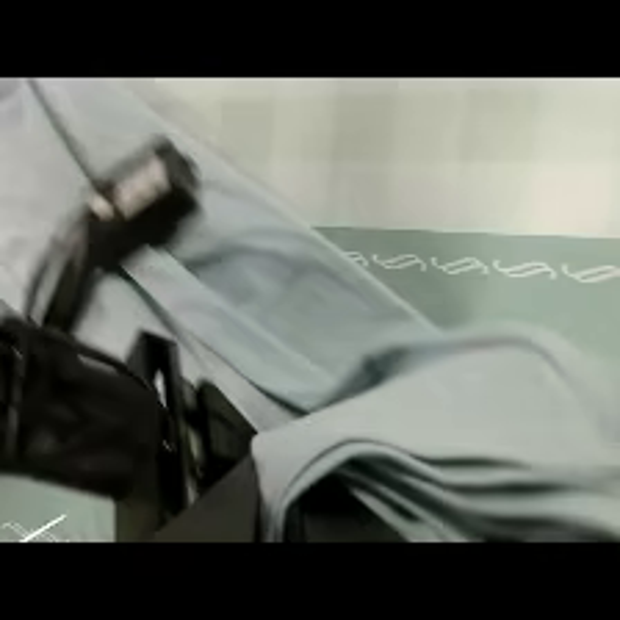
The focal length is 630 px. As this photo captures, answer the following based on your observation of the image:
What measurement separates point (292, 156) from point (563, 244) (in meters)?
0.177

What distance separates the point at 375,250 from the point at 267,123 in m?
0.117

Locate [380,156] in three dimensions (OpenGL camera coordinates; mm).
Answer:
(70, 118, -398)

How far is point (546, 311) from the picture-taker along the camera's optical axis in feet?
1.173

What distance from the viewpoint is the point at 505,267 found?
0.367 meters

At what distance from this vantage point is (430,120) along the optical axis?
38.5 centimetres

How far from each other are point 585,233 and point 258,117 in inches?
8.61

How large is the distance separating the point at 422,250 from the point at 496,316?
0.060 meters

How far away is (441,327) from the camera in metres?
0.380

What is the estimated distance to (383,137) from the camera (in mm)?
397

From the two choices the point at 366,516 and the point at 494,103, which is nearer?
the point at 366,516

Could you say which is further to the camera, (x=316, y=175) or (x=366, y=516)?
(x=316, y=175)

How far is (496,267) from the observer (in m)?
0.369

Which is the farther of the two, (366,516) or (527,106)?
(527,106)

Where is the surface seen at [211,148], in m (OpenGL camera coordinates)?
(-0.040, 0.138, -0.445)

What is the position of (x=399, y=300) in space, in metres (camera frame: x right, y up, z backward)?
(0.080, 0.027, -0.389)

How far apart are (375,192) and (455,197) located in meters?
0.049

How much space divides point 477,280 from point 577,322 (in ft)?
0.191

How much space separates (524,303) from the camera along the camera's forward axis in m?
0.362

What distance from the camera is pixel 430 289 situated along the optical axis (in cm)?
38.4

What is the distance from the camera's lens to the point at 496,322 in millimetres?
366
